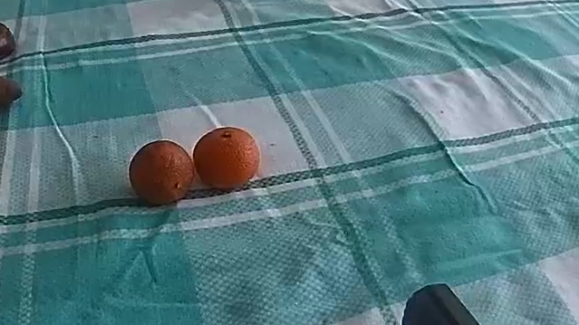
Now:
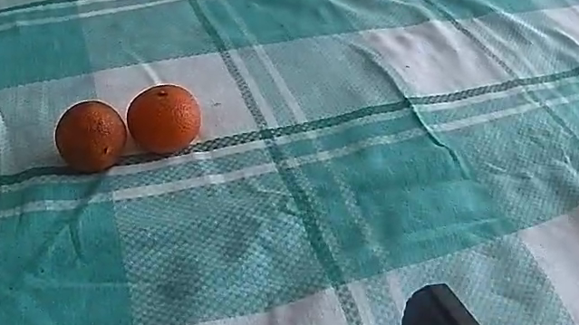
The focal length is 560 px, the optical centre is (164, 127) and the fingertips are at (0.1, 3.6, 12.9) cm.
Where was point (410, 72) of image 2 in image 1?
[443, 117]
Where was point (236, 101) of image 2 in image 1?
[288, 143]
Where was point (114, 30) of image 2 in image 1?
[173, 72]
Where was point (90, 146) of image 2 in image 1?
[162, 181]
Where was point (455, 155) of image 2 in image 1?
[484, 193]
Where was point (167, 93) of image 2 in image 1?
[230, 134]
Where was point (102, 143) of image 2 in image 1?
[174, 179]
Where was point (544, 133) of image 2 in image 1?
[563, 173]
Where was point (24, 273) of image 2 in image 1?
[103, 294]
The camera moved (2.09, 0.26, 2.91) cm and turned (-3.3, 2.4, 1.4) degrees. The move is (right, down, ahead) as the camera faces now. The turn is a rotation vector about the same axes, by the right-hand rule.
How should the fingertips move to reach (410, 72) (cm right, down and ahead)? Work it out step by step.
Match in image 1: (443, 117)
Lens distortion: too large to triangulate
Depth by eye: about 30.5 cm
Right of the camera: about 14.4 cm
Down from the camera: about -3.2 cm
Offset = (right, down, depth) - fingertips = (14.4, -3.2, 30.5) - (0.1, 3.6, 12.9) = (14.3, -6.8, 17.6) cm
If I closed now, would that point be between the fingertips? no
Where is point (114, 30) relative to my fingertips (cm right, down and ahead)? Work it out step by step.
Match in image 1: (173, 72)
Lens distortion: small
Without the rotation = (173, 72) rotated by (3.3, -2.4, -1.4) degrees = (148, 39)
Parallax in x = 148 - 114 = 34 px
Pixels from centre = 148 - 164 = -16 px
Depth = (focal length * move right - pixels from centre * move ahead) / parallax = (560 * 2.09 - (-16) * 2.91) / 34 = (1170.4 - (-46.56)) / 34 = 1216.96 / 34 = 35.8 cm
Right of the camera = (x - centre x) * depth / focal length = (114 - 164) * 35.8 / 560 = -3.2 cm
Down from the camera = (y - centre y) * depth / focal length = (30 - 127) * 35.8 / 560 = -6.2 cm
Offset = (right, down, depth) - fingertips = (-3.2, -6.2, 35.8) - (0.1, 3.6, 12.9) = (-3.3, -9.8, 22.9) cm
If I closed now, would that point be between the fingertips? no
